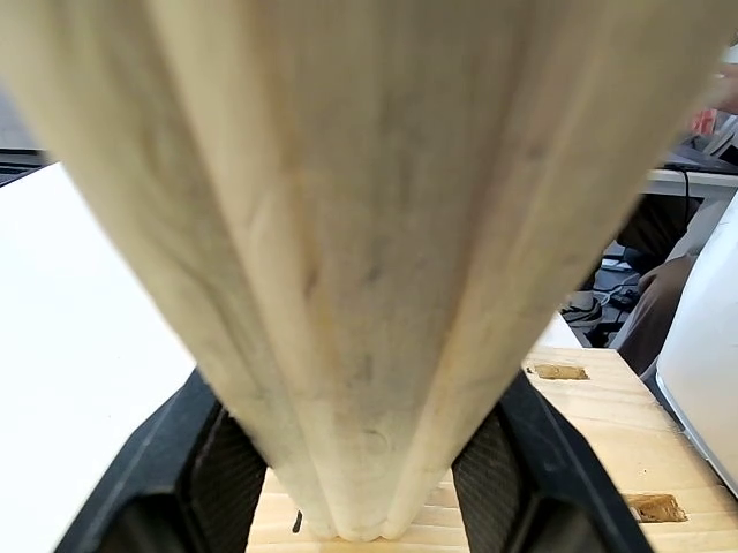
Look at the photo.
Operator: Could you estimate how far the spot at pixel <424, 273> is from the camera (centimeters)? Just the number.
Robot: 4.7
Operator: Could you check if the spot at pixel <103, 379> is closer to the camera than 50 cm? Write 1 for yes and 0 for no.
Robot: 1
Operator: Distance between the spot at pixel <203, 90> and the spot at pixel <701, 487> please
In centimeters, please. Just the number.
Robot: 25.4
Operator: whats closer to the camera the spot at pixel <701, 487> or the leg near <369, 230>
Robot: leg near <369, 230>
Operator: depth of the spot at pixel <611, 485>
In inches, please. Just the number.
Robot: 2.4
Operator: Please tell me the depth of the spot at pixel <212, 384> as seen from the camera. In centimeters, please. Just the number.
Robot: 5.5
